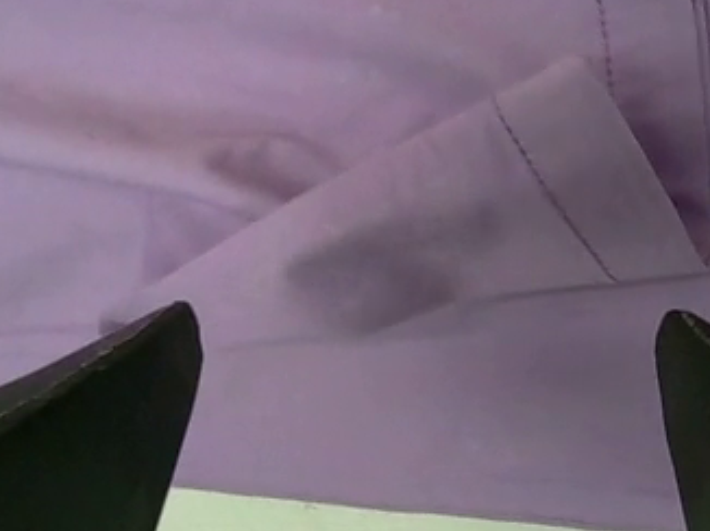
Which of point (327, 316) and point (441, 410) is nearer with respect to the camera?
point (327, 316)

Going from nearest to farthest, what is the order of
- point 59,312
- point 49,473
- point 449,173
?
point 49,473
point 449,173
point 59,312

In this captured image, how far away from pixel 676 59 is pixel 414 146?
0.188 feet

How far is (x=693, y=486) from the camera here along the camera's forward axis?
124mm

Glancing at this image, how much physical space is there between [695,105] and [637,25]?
2.1cm

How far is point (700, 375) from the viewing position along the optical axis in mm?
121

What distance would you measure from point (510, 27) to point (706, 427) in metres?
0.103

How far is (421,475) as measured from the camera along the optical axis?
0.854 ft

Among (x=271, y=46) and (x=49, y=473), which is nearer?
(x=49, y=473)

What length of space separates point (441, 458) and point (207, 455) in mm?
98

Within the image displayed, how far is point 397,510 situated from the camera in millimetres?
273

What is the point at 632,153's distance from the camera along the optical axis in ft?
0.554

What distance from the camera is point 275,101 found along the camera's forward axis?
0.228 m

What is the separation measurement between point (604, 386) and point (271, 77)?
117 millimetres

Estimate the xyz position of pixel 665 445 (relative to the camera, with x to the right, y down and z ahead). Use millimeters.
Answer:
(78, 45, 209)

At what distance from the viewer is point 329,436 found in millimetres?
274

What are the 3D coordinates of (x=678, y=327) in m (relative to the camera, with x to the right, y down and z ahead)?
(0.053, 0.010, 0.135)

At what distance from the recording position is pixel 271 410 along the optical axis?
28.4 cm

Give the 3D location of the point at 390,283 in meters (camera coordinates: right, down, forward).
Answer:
(0.009, 0.004, 0.195)

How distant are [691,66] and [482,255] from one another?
61mm

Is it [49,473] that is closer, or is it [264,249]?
[49,473]

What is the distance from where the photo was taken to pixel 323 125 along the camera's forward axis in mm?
223

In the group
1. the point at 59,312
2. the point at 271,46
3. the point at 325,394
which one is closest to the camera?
the point at 271,46
